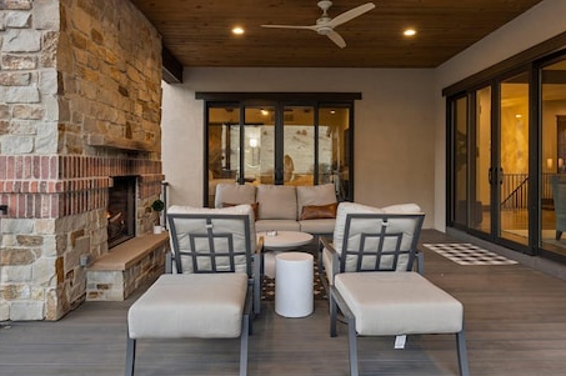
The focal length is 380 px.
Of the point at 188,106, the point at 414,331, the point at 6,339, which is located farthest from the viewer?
the point at 188,106

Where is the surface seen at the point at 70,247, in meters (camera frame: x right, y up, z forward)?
(-1.72, -0.48, 3.12)

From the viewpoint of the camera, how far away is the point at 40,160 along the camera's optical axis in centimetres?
285

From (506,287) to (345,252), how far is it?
2.16m

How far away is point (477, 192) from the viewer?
601cm

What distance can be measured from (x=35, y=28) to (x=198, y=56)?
391 cm

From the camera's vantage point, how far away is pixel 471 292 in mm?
3699

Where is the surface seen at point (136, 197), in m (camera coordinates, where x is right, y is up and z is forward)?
(-1.75, -0.11, 4.57)

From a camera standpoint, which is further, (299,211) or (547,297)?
(299,211)

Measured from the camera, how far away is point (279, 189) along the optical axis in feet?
19.7

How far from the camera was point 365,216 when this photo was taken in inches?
105

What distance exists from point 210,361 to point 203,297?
1.70 feet

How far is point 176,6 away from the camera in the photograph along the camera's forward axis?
4394 millimetres

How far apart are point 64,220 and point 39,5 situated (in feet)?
5.44

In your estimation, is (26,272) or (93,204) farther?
(93,204)

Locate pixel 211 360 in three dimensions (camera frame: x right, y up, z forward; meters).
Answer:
(-0.44, -1.05, 2.40)

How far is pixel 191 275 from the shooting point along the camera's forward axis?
261cm

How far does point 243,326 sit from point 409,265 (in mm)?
1366

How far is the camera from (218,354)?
248 centimetres

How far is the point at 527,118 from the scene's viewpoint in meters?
4.64

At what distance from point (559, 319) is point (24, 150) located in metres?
4.34

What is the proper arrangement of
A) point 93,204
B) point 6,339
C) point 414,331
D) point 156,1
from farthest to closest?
point 156,1 > point 93,204 > point 6,339 > point 414,331

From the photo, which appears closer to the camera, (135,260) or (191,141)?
(135,260)
